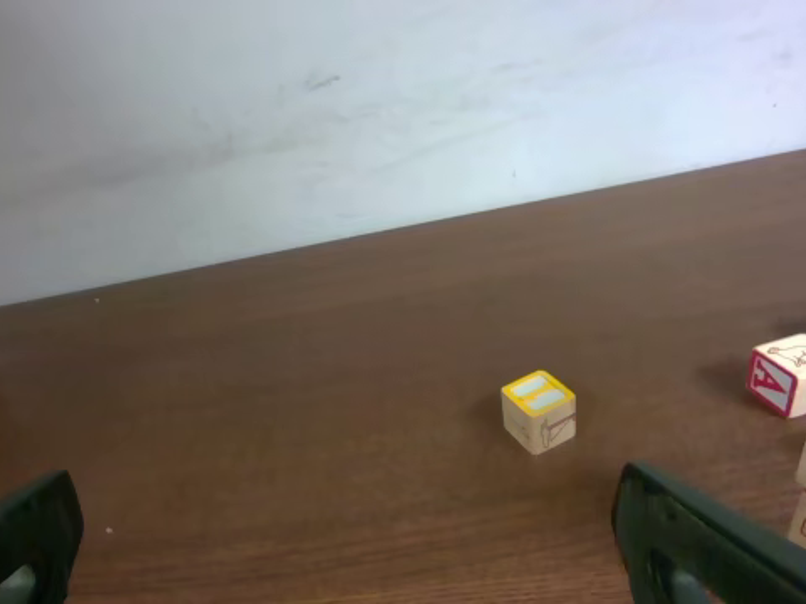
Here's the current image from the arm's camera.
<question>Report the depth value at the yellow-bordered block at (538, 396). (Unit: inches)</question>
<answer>11.9 in</answer>
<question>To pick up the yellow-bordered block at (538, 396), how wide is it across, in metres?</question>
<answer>0.044 m</answer>
